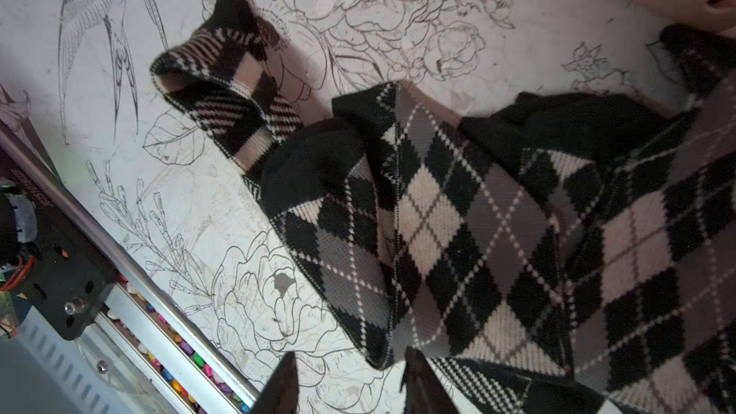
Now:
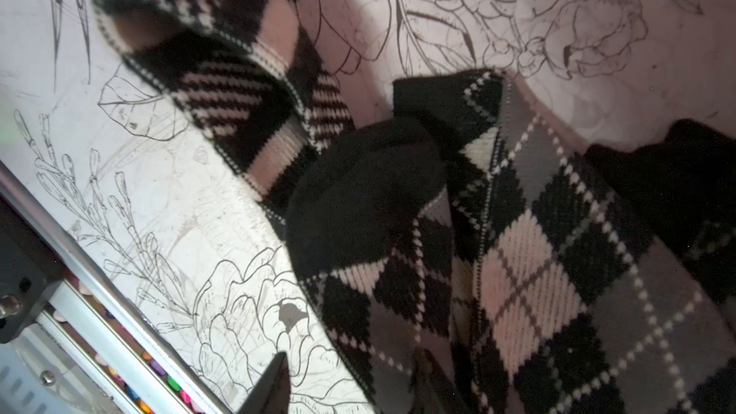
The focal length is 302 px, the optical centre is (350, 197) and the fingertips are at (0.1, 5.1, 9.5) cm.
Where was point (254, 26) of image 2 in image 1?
[232, 72]
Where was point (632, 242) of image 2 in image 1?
[479, 168]
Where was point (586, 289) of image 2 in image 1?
[461, 207]
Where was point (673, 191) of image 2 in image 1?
[503, 134]
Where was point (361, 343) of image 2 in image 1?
[313, 258]
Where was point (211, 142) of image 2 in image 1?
[212, 139]
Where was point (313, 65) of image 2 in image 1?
[271, 91]
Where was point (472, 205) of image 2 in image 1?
[391, 170]
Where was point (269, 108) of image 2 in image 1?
[247, 120]
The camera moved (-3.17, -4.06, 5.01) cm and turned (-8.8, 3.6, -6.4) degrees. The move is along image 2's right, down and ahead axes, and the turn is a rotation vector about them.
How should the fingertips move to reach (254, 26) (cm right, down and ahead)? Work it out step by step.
Same point in image 1: (232, 72)
Lens distortion: small
Corrected for the turn = (232, 72) rotated by (8.8, -3.6, 6.4) degrees = (218, -6)
Disparity in x = 218 − 254 = -36 px
Pixels from centre = 218 − 350 = -132 px
Depth = (focal length × move right − pixels from centre × move ahead) ÷ disparity = (302 × (-3.17) − (-132) × 5.01) ÷ (-36) = (-957.34 − (-661.32)) ÷ (-36) = -296.02 ÷ (-36) = 8.2 cm
Right of the camera ≈ -2.6 cm
Down from the camera ≈ -4.3 cm
From the fingertips = (right, down, depth) − fingertips = (-2.6, -4.3, 8.2) − (0.1, 5.1, 9.5) = (-2.7, -9.4, -1.3) cm
Between the fingers? no
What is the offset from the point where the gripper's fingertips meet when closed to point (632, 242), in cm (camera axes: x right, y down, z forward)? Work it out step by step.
Same point in image 1: (479, 168)
Lens distortion: small
Corrected for the turn = (479, 168) rotated by (8.8, -3.6, 6.4) degrees = (465, 135)
Disparity in x = 465 − 632 = -167 px
Pixels from centre = 465 − 350 = 115 px
Depth = (focal length × move right − pixels from centre × move ahead) ÷ disparity = (302 × (-3.17) − 115 × 5.01) ÷ (-167) = (-957.34 − 576.15) ÷ (-167) = -1533.49 ÷ (-167) = 9.2 cm
Right of the camera = (x − centre x) × depth ÷ focal length = (632 − 350) × 9.2 ÷ 302 = 8.6 cm
Down from the camera = (y − centre y) × depth ÷ focal length = (242 − 197) × 9.2 ÷ 302 = 1.4 cm
From the fingertips = (right, down, depth) − fingertips = (8.6, 1.4, 9.2) − (0.1, 5.1, 9.5) = (8.5, -3.7, -0.3) cm
Between the fingers? no
